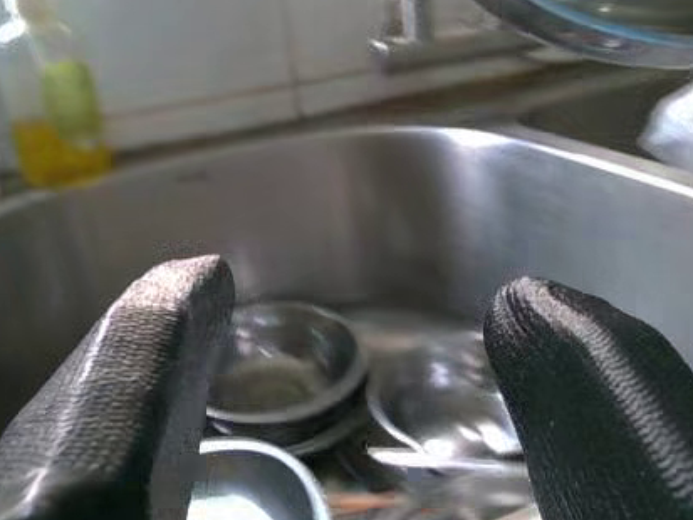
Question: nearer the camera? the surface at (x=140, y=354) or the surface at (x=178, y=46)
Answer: the surface at (x=140, y=354)

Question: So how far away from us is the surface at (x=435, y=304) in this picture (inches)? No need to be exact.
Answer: approximately 24 inches

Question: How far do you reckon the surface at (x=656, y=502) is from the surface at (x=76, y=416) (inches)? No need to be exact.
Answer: approximately 2 inches

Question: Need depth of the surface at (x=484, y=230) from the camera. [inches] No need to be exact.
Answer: approximately 22 inches

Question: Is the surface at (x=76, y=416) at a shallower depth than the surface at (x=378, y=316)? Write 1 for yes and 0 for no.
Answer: 1

